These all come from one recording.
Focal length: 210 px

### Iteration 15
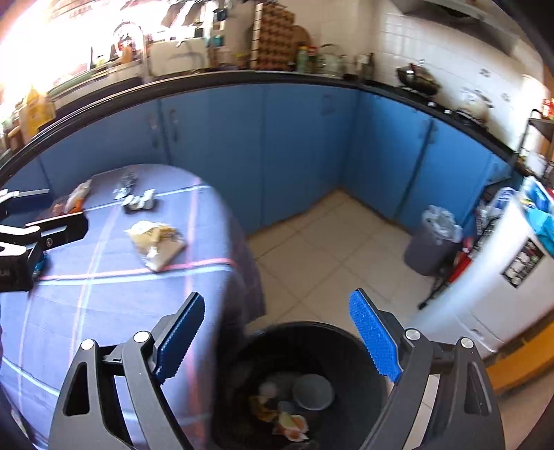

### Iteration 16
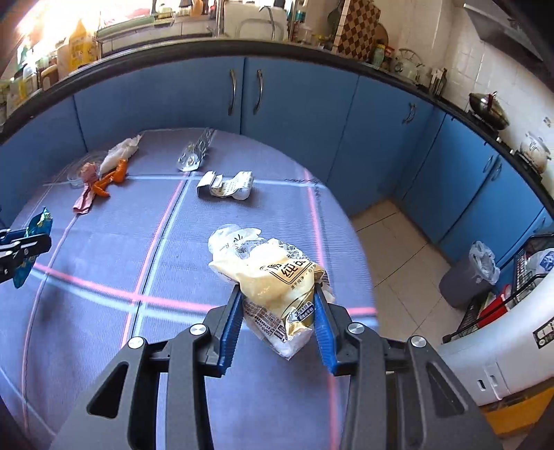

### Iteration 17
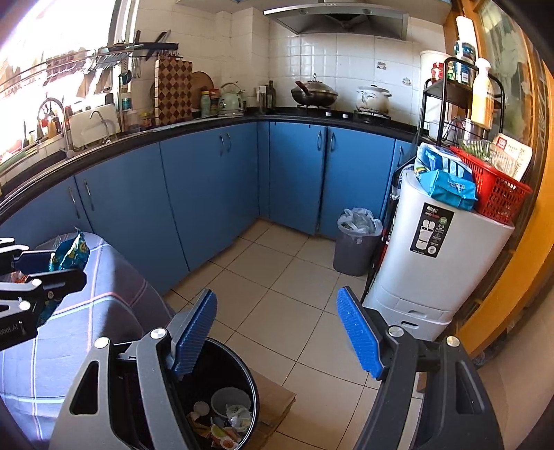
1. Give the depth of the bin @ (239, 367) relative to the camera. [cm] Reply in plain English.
Estimated at 26.1 cm.
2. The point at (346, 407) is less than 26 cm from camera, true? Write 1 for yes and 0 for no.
0
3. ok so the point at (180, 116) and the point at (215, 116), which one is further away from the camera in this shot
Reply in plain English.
Farther: the point at (215, 116)
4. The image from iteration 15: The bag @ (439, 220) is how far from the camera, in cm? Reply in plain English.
Estimated at 83.3 cm.
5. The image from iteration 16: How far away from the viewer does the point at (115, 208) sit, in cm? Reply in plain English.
It's about 20.5 cm away.
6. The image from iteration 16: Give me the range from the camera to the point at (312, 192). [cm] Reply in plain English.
25.7 cm from the camera.
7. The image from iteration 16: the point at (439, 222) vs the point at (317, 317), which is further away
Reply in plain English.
It would be the point at (439, 222).
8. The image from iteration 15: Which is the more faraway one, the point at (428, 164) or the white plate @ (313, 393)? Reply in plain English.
The farther one is the point at (428, 164).
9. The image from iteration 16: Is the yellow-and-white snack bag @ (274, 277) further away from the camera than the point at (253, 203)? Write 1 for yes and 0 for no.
0
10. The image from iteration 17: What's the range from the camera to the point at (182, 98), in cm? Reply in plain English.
Around 105.3 cm.
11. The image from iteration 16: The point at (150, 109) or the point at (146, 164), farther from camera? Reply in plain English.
The point at (150, 109) is farther.
